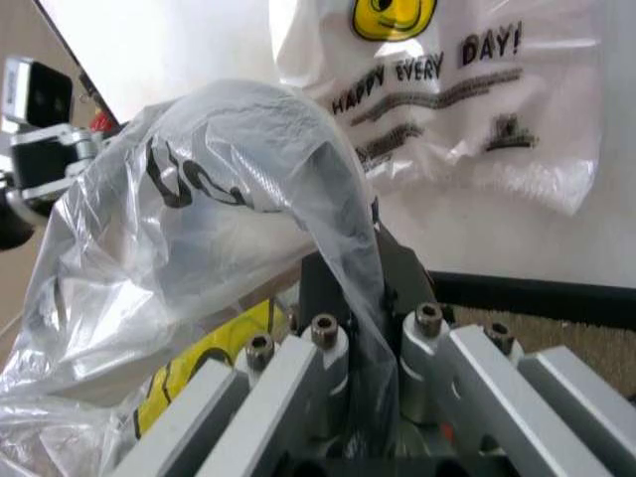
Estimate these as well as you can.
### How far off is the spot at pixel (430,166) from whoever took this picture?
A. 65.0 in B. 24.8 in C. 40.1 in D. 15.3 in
D

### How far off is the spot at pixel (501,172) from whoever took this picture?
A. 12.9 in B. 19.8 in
A

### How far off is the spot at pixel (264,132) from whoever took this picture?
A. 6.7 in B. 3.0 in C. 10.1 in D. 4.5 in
D

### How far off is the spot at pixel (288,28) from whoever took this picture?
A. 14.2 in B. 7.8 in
A

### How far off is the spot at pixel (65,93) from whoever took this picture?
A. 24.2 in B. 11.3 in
B

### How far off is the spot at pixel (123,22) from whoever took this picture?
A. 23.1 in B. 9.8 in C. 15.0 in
A

